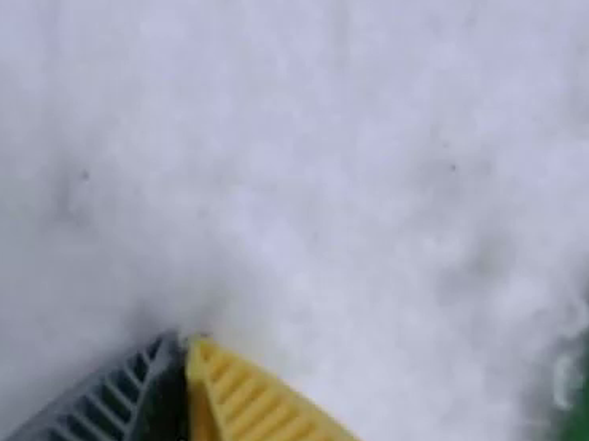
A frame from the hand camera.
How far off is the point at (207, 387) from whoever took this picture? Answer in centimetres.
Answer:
10.7 cm
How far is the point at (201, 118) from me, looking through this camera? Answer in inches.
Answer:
4.5 in
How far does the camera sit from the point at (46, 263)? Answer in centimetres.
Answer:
11.8 cm
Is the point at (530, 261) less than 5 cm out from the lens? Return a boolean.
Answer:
false
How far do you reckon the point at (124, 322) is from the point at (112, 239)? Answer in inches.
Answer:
0.6 in
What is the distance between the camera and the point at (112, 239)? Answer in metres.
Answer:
0.117 m
